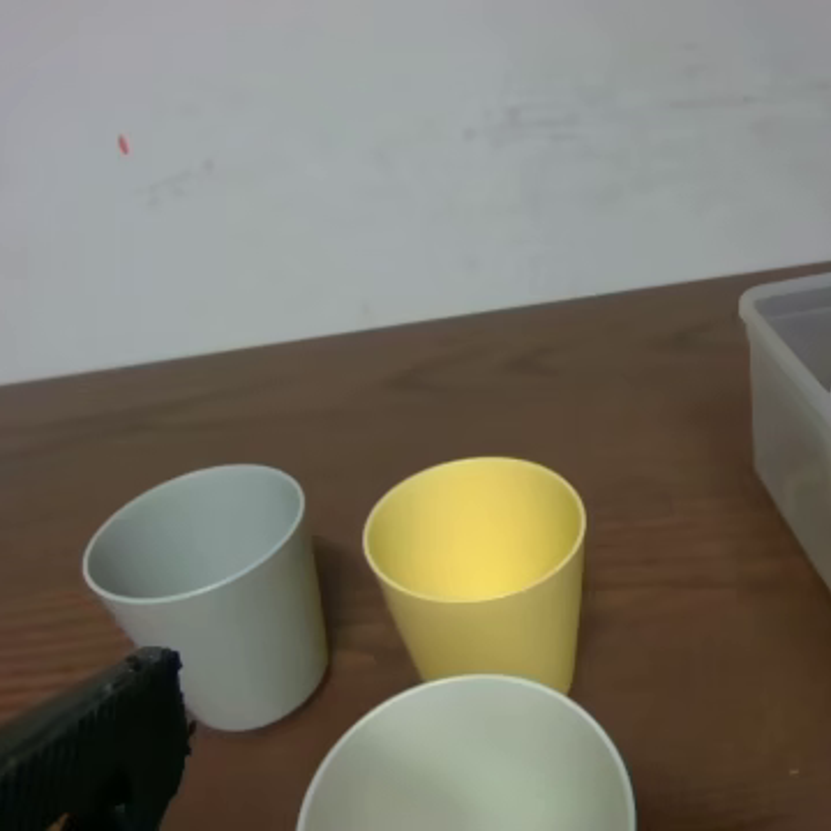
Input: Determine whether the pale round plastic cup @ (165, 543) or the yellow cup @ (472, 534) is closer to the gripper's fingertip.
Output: the yellow cup
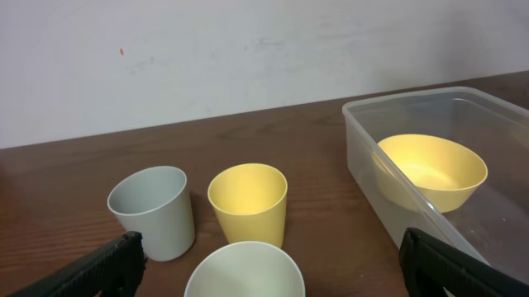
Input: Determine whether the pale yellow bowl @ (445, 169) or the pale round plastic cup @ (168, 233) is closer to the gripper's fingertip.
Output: the pale round plastic cup
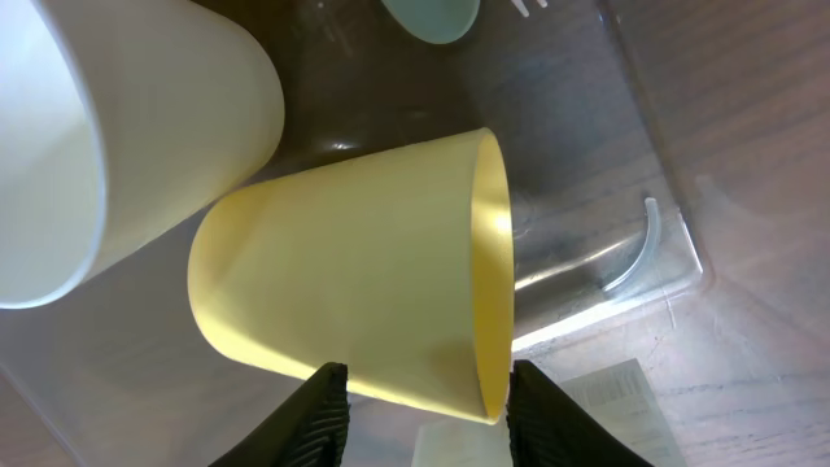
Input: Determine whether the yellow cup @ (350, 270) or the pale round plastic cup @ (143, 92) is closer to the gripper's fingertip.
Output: the yellow cup
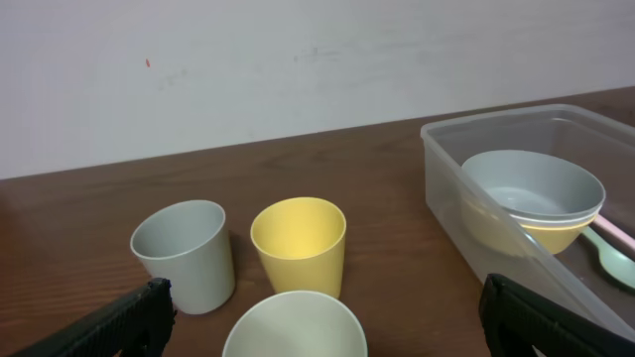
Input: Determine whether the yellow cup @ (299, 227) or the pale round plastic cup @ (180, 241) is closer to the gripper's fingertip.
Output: the yellow cup
